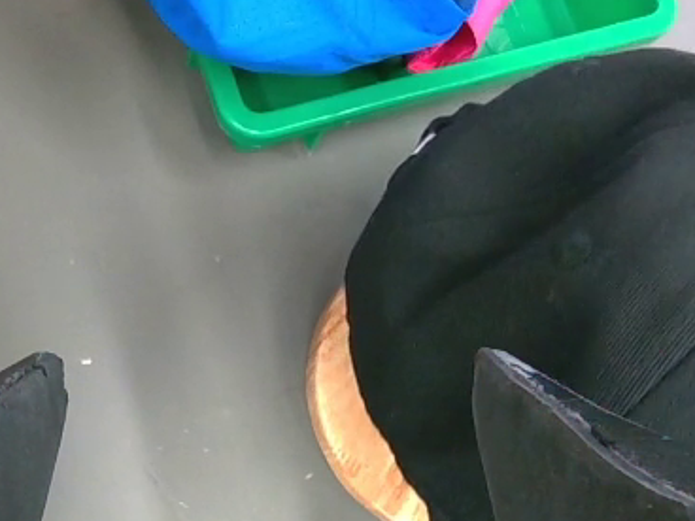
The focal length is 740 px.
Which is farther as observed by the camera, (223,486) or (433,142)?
(223,486)

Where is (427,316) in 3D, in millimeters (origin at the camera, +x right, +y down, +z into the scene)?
(21, 15, 206)

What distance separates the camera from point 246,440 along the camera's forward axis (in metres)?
0.351

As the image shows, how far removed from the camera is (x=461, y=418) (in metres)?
0.200

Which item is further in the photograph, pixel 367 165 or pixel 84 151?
pixel 367 165

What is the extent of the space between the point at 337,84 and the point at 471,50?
7.1cm

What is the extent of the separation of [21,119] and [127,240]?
0.082m

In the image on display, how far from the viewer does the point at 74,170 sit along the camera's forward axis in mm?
358

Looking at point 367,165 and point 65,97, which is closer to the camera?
point 65,97

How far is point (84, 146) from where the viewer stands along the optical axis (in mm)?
362

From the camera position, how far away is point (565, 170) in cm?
19.7

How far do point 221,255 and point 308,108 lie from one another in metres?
0.088

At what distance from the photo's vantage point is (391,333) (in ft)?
0.699

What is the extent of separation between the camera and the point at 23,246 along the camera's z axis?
0.343 metres

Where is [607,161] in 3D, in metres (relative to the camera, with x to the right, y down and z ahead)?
(0.063, -0.024, 0.189)

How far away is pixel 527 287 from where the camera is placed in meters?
0.187

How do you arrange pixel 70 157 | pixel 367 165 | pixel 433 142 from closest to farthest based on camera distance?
pixel 433 142 → pixel 70 157 → pixel 367 165

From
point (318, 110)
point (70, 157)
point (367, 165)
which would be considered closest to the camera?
point (318, 110)

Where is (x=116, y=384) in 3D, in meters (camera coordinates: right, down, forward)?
(-0.110, 0.059, 0.341)

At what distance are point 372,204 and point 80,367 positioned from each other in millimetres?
172

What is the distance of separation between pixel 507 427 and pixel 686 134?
0.304 feet

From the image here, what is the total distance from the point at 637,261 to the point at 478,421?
5.6 cm

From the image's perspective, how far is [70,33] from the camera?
0.374 meters
